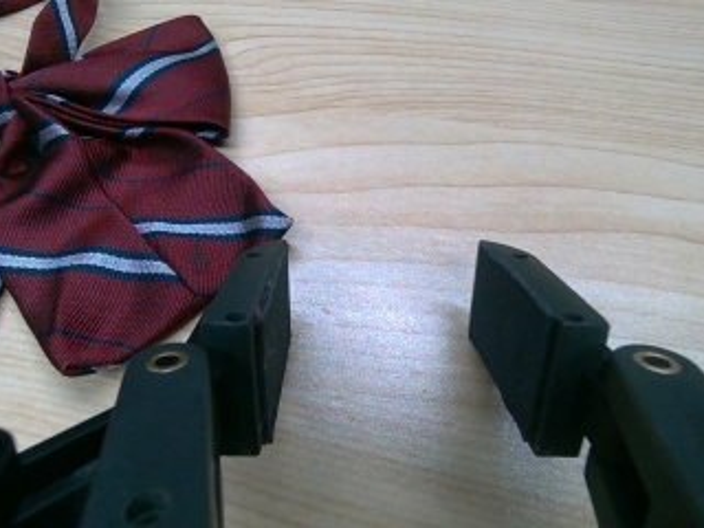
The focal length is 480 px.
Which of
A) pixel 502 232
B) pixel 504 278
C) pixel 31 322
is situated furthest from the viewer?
pixel 502 232

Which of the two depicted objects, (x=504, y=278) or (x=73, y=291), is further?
(x=73, y=291)

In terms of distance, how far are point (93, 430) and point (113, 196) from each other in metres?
0.079

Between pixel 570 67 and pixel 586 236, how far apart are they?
0.068 m

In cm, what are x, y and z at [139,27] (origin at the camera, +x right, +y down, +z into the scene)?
(-7.5, -8.4, 16.7)

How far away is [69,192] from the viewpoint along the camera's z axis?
0.120 meters

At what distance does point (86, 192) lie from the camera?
4.77 inches

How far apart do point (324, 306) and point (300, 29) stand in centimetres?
10.7

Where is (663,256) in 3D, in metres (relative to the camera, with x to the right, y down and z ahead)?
(0.081, -0.002, 0.126)

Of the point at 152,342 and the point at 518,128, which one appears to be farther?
the point at 518,128

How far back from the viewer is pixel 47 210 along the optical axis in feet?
0.383

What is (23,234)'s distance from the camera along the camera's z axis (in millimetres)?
114

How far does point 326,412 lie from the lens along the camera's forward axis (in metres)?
0.104

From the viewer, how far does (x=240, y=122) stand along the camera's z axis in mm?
145

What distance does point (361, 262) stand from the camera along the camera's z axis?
0.122 metres

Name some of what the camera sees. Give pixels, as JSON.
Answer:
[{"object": "dark red bow tie", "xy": [42, 210]}]

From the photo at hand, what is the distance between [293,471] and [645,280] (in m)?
0.097

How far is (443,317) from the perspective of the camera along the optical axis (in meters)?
0.115
